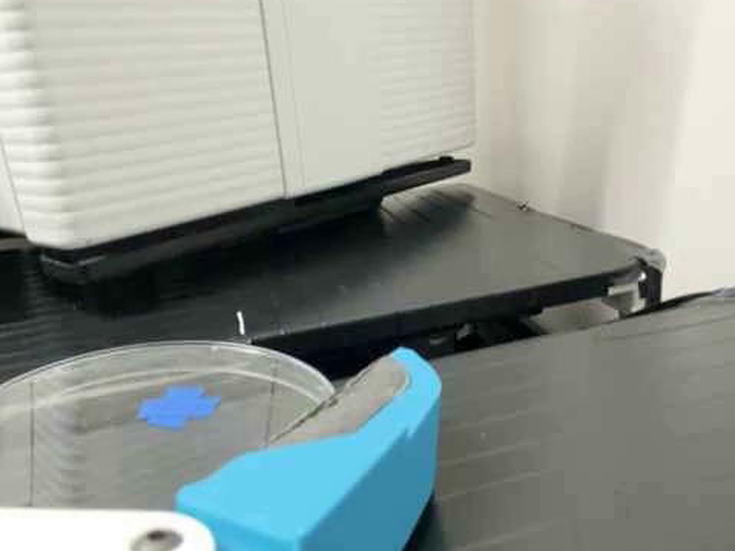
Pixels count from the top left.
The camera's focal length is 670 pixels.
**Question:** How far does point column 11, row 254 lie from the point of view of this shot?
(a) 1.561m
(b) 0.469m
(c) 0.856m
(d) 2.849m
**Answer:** (b)

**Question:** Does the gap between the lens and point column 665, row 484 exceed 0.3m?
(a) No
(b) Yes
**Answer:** (a)

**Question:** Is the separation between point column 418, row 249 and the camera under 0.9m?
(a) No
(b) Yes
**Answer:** (b)

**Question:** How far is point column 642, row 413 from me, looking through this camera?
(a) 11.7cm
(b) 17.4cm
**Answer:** (b)

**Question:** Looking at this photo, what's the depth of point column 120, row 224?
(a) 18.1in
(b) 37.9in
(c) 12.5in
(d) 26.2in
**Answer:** (c)

